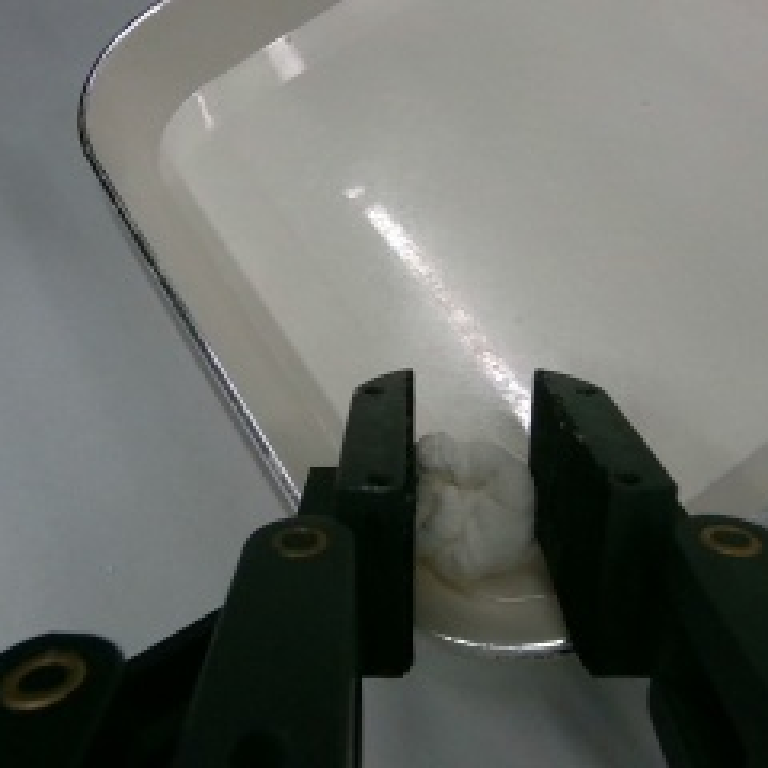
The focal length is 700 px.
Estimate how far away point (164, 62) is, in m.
0.150
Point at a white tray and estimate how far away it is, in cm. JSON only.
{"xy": [683, 200], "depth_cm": 12.9}
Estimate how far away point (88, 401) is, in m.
0.133
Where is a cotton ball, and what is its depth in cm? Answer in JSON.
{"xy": [475, 491], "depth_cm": 9.0}
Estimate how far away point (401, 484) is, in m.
0.071
